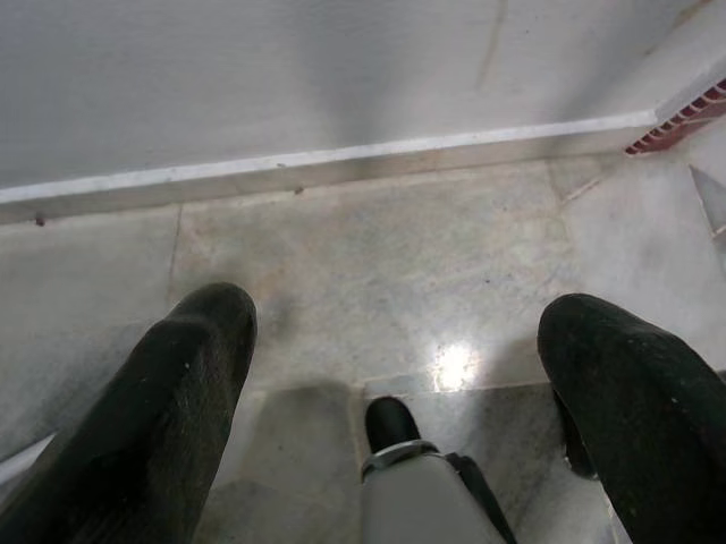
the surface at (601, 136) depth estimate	0.65 m
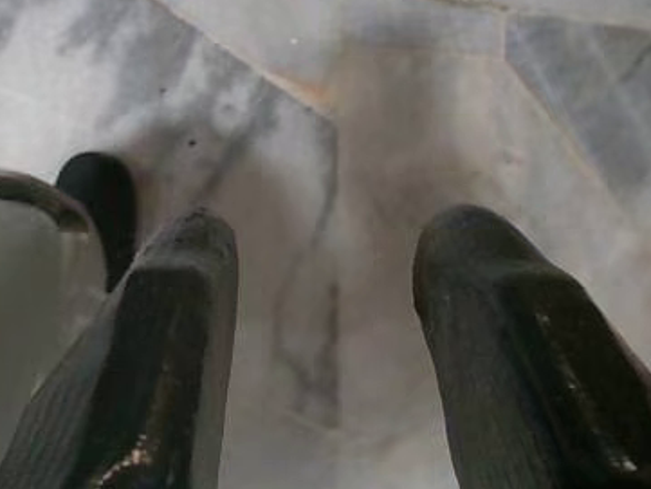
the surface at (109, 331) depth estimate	0.07 m
